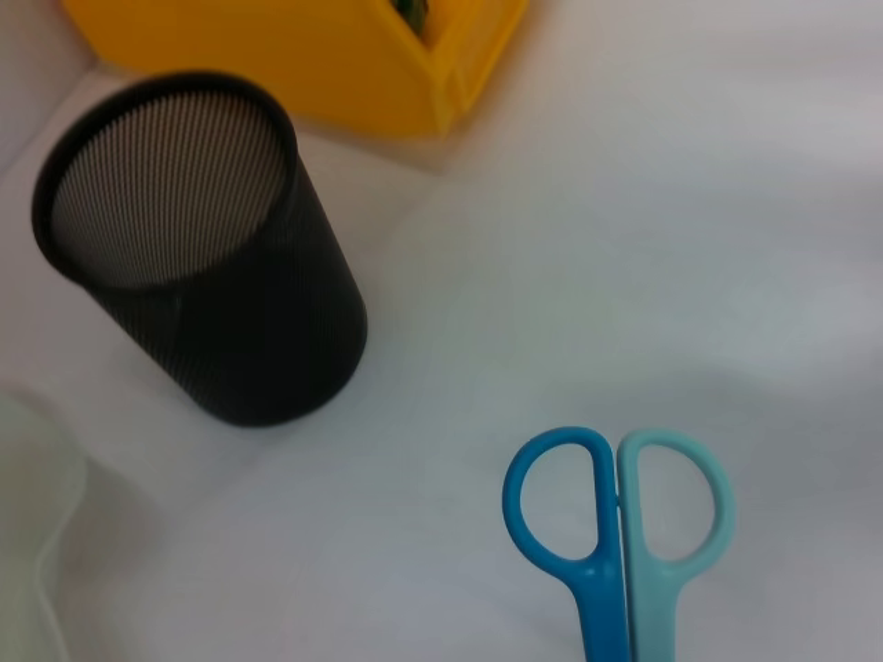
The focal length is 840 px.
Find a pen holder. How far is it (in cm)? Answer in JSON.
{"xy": [175, 203], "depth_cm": 28.5}
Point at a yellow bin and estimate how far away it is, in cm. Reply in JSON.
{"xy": [341, 62], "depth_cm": 32.6}
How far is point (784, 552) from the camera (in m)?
0.27
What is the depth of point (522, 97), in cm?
37.4
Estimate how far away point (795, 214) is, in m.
0.33
